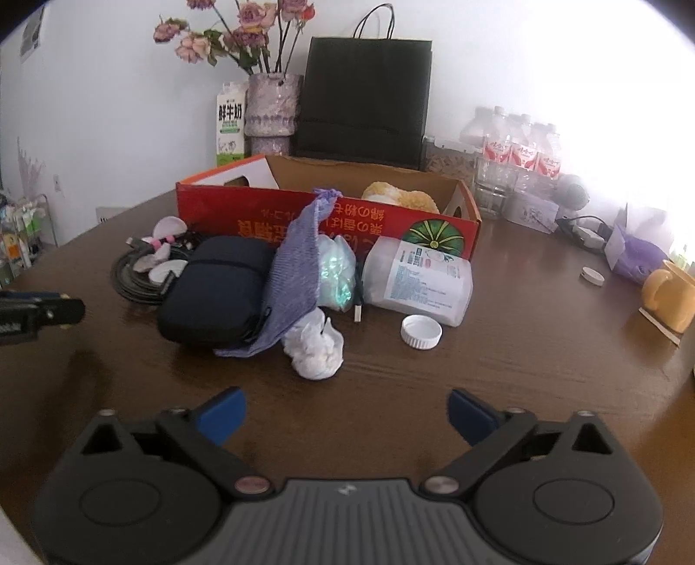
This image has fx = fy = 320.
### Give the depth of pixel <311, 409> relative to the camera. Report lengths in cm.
~18.1 centimetres

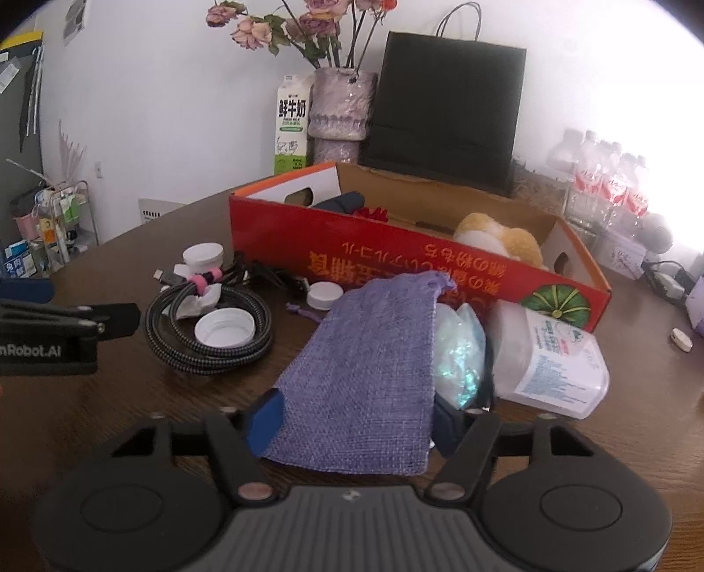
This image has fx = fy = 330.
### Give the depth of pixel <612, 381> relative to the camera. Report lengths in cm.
~21.4 centimetres

